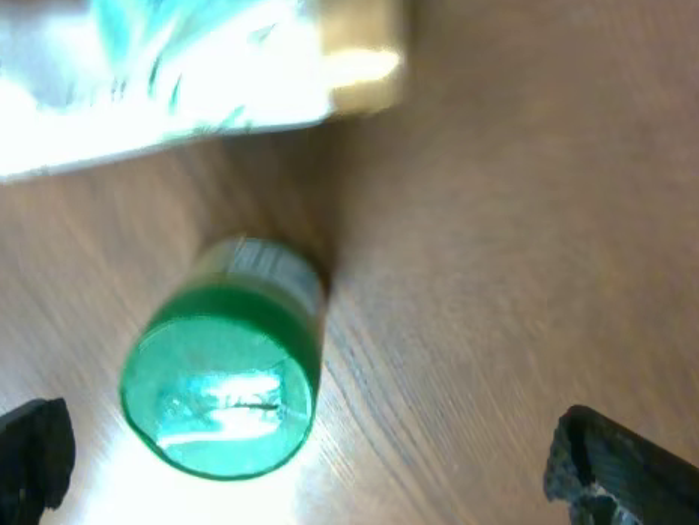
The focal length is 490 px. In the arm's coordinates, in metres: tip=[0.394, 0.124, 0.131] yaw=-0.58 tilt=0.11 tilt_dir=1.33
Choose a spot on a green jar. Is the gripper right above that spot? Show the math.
Green jar: pixel (221, 372)
Going straight down, the gripper lands at: (315, 233)
Gap right in the picture ≈ -0.028 m
Gap up in the picture ≈ -0.022 m
Picture right, in the arm's axes = (cos(yaw), sin(yaw)) = (cos(-0.58), sin(-0.58)) = (0.836, -0.548)
Picture up, in the arm's axes = (-sin(yaw), cos(yaw)) = (0.548, 0.836)
Move = gap right × picture right + gap up × picture up = -0.028 × (0.836, -0.548) + (-0.022) × (0.548, 0.836) = (-0.035, -0.003) m
Target = tip + move = (0.394, 0.124) + (-0.035, -0.003) = (0.359, 0.121) m
Distance to move = √((-0.035)² + (-0.003)²) = 0.035 m
Lined up (within 0.02 m)? 0.035 ≥ 0.02, so no
